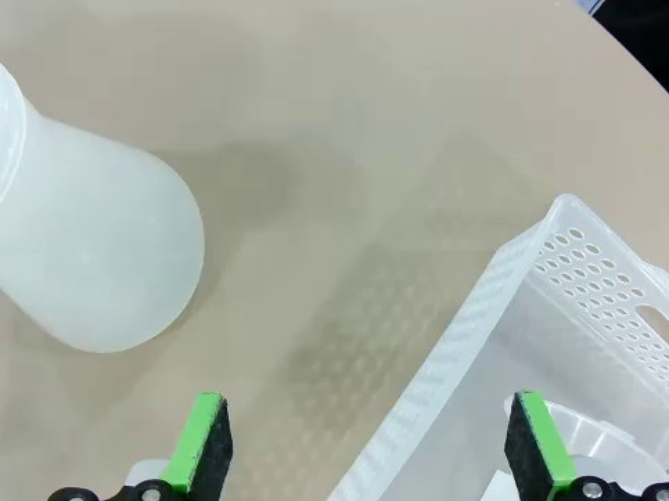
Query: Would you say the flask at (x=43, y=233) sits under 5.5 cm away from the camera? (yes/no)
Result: no
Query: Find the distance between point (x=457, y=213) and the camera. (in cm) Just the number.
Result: 28.0
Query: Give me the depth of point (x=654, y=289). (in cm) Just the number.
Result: 22.5
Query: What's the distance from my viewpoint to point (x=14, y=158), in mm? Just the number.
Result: 97
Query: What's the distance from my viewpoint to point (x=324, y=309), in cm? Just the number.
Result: 26.2
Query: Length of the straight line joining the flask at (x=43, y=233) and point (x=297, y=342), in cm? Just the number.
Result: 15.7
